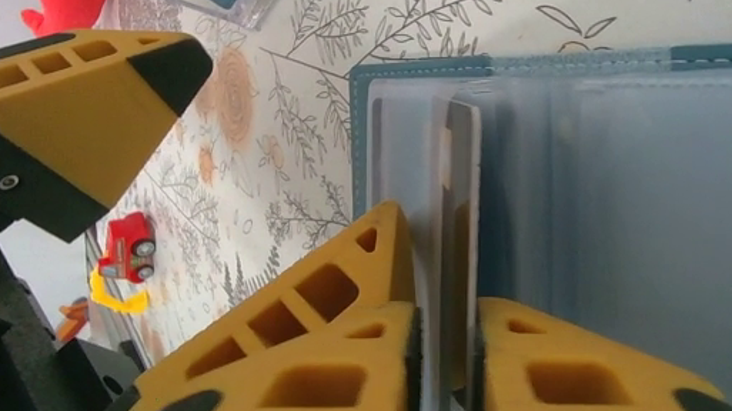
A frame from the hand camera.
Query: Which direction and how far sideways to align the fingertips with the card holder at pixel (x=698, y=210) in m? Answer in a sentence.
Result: The lateral offset of the card holder at pixel (x=698, y=210) from the gripper fingertips is 0.040 m to the right.
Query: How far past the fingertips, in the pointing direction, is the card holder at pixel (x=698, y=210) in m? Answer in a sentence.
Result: The along-axis distance from the fingertips to the card holder at pixel (x=698, y=210) works out to 0.005 m.
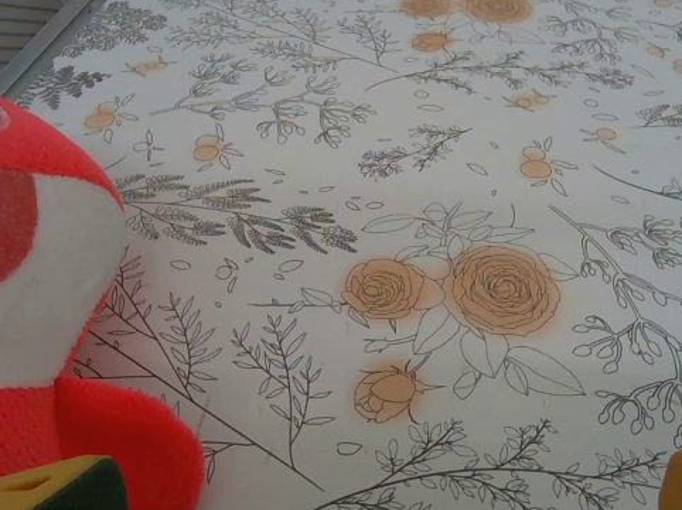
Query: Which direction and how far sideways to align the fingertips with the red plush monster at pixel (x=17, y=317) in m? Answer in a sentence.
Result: The lateral offset of the red plush monster at pixel (x=17, y=317) from the gripper fingertips is 0.083 m to the left.
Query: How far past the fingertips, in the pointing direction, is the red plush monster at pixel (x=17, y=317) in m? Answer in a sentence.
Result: The along-axis distance from the fingertips to the red plush monster at pixel (x=17, y=317) works out to 0.036 m.
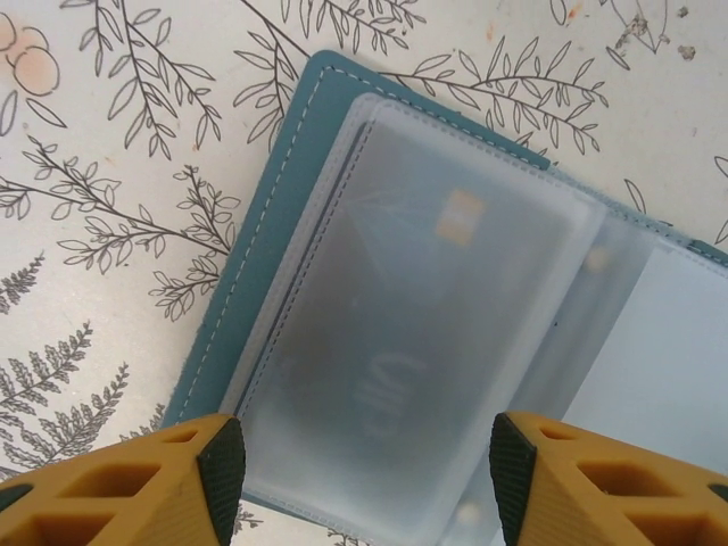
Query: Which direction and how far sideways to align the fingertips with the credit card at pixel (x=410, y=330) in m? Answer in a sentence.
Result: The lateral offset of the credit card at pixel (x=410, y=330) from the gripper fingertips is 0.010 m to the right.
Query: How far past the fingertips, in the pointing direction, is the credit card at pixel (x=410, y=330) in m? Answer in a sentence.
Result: The along-axis distance from the fingertips to the credit card at pixel (x=410, y=330) works out to 0.018 m.
